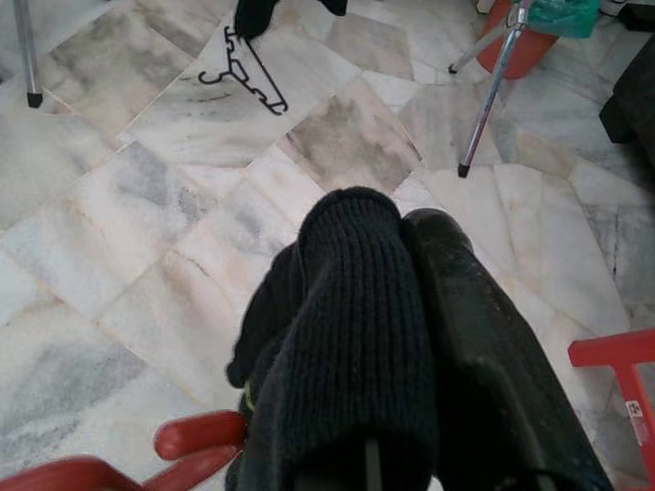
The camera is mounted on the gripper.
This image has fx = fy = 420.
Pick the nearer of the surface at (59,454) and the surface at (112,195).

the surface at (59,454)

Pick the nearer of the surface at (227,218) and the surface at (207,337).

the surface at (207,337)

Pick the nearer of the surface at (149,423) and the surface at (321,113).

the surface at (149,423)

